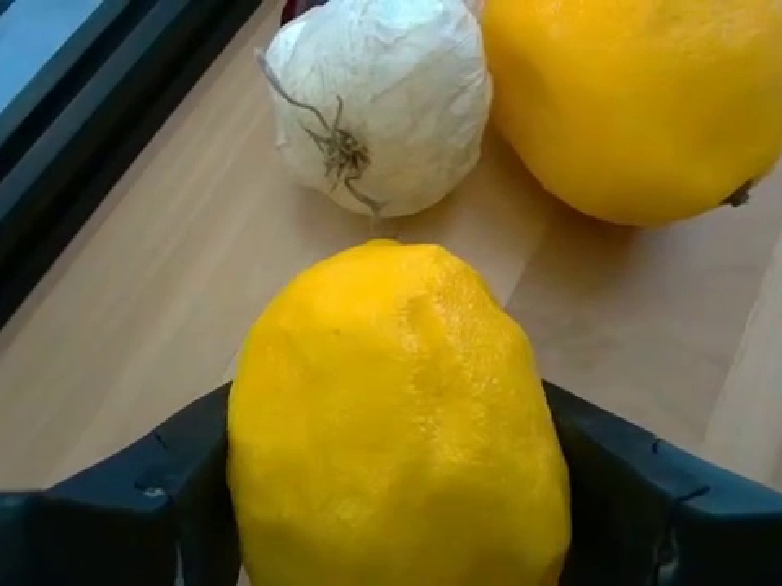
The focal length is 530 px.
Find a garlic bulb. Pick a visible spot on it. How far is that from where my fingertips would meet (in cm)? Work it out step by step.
Where the fingertips would meet: at (394, 390), depth ≈ 11.0 cm
Garlic bulb: at (380, 98), depth ≈ 9.3 cm
Forward = object depth − fingertip depth = 9.3 − 11.0 = -1.7 cm
Right of the fingertips ≈ -0.4 cm
Down from the fingertips ≈ -5.4 cm
Total distance = √(forward² + right² + down²) = √((-1.7)² + (-0.4)² + (-5.4)²) = 5.7 cm
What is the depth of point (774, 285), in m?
0.11
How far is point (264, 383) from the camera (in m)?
0.07
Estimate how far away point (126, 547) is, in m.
0.05
